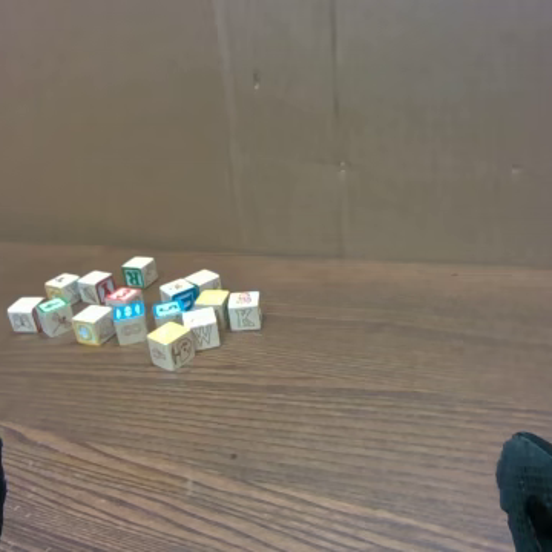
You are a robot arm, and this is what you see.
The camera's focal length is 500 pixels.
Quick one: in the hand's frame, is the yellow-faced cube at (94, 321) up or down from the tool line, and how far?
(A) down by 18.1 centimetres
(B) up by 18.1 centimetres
(A) down by 18.1 centimetres
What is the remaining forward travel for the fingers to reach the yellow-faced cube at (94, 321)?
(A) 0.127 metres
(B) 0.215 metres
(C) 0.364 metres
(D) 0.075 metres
(C) 0.364 metres
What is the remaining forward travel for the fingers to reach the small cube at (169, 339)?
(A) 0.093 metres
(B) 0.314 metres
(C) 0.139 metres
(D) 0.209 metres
(B) 0.314 metres
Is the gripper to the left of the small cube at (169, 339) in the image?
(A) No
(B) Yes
(A) No
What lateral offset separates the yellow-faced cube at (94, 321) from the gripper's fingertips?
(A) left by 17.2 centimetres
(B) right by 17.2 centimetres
(A) left by 17.2 centimetres
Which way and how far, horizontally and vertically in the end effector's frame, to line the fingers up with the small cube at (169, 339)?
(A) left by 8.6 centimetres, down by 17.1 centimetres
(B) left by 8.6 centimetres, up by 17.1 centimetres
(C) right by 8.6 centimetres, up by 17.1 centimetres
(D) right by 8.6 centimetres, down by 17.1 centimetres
(A) left by 8.6 centimetres, down by 17.1 centimetres
